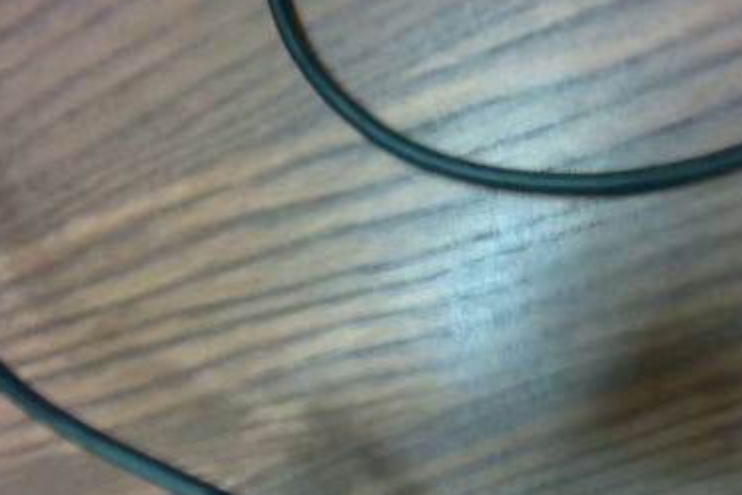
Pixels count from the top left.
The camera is 5.6in above the work surface.
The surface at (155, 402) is 0.0in above the work surface.
